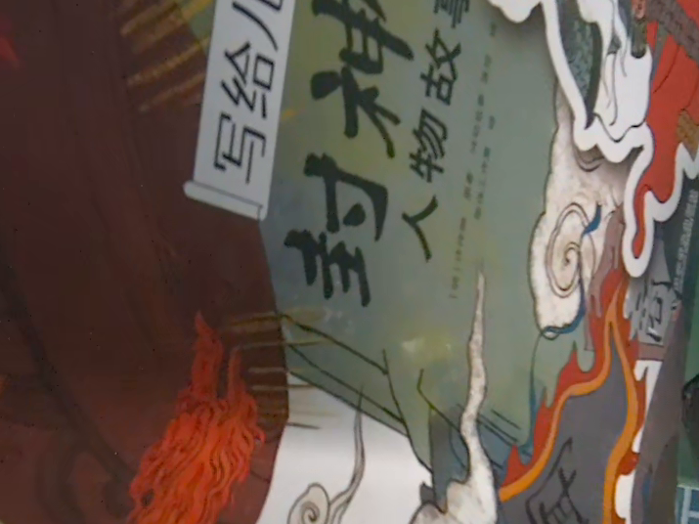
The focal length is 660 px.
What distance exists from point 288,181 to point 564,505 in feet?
0.34

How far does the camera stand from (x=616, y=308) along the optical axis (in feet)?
0.59

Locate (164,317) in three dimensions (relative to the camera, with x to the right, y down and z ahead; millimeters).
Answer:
(-27, 8, 91)

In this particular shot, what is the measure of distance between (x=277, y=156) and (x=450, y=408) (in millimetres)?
61

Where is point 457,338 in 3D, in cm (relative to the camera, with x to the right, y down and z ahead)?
(2.1, 1.6, 13.8)

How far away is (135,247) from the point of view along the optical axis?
8.9cm

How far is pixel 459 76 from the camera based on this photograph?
13.9cm

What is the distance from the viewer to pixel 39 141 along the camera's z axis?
0.08m

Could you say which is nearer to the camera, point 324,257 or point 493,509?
point 324,257

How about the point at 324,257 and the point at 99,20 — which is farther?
the point at 324,257

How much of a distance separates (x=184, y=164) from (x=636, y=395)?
140 mm

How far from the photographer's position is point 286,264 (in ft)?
0.35

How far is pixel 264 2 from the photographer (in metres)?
0.11

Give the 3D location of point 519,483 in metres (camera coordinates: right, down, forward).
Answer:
(0.038, 0.048, 0.151)

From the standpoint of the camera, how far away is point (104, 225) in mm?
86

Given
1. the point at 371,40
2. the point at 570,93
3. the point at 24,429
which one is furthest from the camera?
the point at 570,93

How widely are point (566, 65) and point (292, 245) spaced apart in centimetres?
8.6

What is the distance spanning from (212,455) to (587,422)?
0.359ft

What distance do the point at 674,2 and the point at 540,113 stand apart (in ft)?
0.20

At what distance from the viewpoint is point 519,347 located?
0.500ft

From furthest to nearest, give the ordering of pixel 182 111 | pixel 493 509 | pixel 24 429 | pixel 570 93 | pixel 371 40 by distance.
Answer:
pixel 570 93 → pixel 493 509 → pixel 371 40 → pixel 182 111 → pixel 24 429

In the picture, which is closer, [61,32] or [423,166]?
[61,32]

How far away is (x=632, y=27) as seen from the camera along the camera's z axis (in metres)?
0.18
